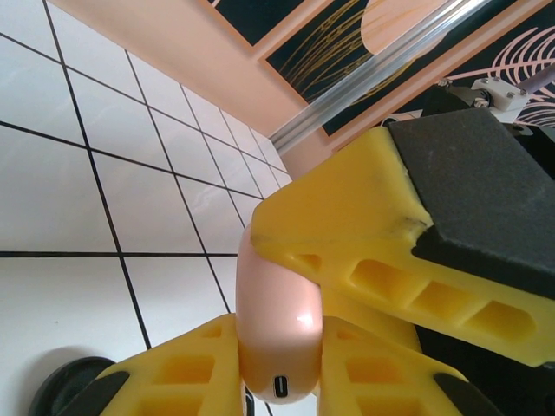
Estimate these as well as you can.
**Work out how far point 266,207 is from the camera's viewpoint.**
roughly 3.3 inches

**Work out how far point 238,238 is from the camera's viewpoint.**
roughly 16.2 inches

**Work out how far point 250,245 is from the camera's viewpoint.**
roughly 3.3 inches

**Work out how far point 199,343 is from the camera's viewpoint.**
roughly 3.0 inches

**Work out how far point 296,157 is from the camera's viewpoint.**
roughly 32.9 inches

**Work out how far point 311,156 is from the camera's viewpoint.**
roughly 32.2 inches

